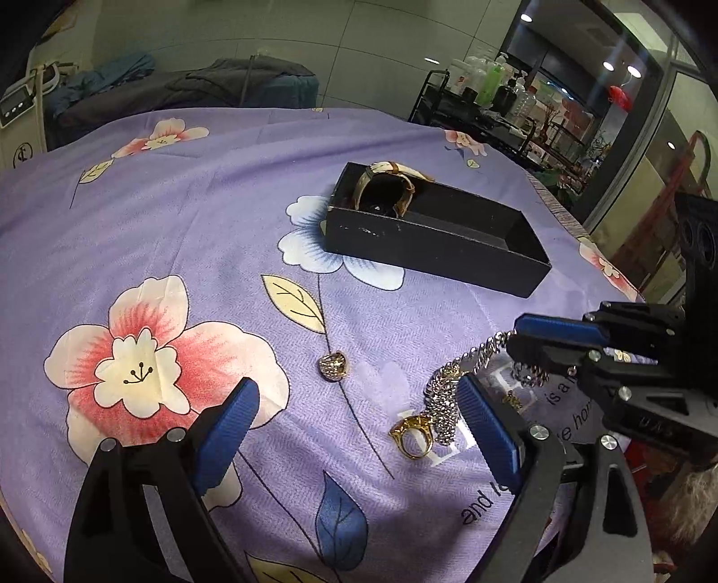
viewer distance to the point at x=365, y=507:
11 cm
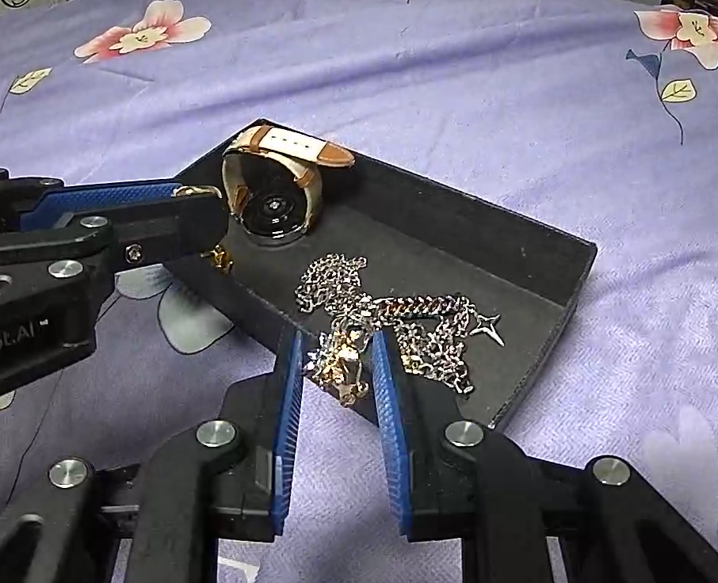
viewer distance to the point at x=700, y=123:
28 cm
